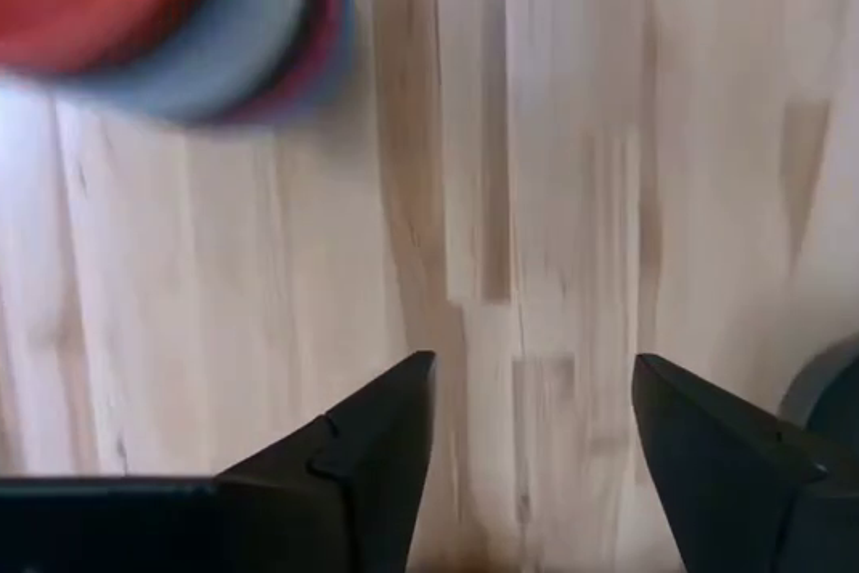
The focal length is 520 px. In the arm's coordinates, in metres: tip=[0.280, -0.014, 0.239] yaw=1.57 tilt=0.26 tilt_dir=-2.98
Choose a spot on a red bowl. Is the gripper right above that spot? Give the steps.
Red bowl: pixel (48, 34)
Where the gripper would land: (528, 282)
Gap right in the image ≈ -0.147 m
Gap up in the image ≈ 0.091 m
Image right, in the arm's axes = (cos(yaw), sin(yaw)) = (cos(1.57), sin(1.57)) = (0.001, 1.000)
Image up, in the arm's axes = (-sin(yaw), cos(yaw)) = (-1.000, 0.001)
Move = gap right × image right + gap up × image up = -0.147 × (0.001, 1.000) + 0.091 × (-1.000, 0.001) = (-0.091, -0.147) m
Target = tip + move = (0.280, -0.014) + (-0.091, -0.147) = (0.189, -0.161) m
Length of the move = √((-0.091)² + (-0.147)²) = 0.173 m
Lined up (within 0.02 m)? 0.173 ≥ 0.02, so no
